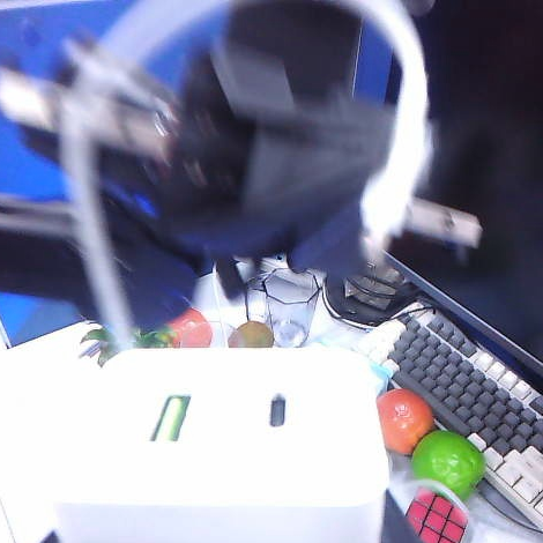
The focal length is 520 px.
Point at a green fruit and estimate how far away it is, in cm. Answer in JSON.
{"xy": [444, 456], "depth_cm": 58.7}
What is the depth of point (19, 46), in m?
0.56
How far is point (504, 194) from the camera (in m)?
0.50
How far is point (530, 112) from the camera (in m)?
0.45
